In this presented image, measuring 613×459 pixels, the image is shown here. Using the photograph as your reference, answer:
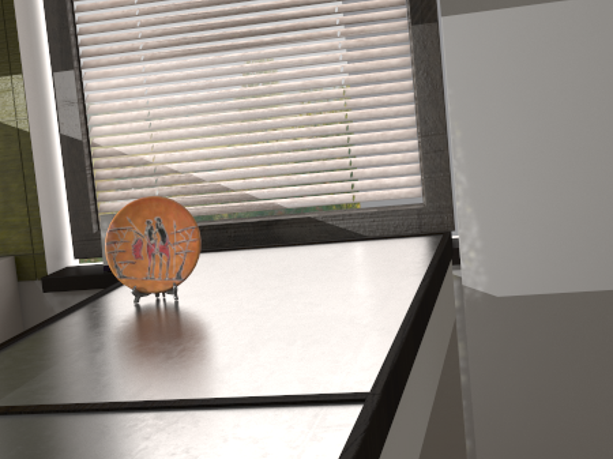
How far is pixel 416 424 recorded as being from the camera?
1773 mm

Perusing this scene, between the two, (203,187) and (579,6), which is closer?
(579,6)

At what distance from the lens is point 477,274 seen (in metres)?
3.34

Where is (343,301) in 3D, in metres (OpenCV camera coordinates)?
(0.06, 0.12, 2.04)

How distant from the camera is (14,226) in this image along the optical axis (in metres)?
3.66

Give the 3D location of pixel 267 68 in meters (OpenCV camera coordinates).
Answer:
(-0.12, -0.48, 3.66)

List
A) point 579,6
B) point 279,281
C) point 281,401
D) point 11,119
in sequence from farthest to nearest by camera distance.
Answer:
point 11,119 > point 579,6 > point 279,281 > point 281,401

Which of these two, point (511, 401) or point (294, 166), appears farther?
point (294, 166)

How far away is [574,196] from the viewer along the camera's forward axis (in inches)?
129

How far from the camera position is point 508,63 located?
325 cm

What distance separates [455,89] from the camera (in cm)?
328

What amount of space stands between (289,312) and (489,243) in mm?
1437

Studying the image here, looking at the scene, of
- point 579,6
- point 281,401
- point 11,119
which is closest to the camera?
point 281,401

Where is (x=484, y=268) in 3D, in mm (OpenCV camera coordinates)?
(476, 108, 3332)

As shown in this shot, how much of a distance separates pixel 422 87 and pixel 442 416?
1.11 m

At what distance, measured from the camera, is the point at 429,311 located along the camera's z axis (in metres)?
2.08

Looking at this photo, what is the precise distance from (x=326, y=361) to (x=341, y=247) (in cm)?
117

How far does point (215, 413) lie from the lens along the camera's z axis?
1373mm

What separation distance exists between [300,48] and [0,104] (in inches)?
36.4

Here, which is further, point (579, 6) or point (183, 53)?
point (183, 53)

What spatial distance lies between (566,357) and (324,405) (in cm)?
207

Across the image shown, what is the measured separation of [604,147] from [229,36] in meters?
1.15

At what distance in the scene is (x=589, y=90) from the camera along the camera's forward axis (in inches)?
127
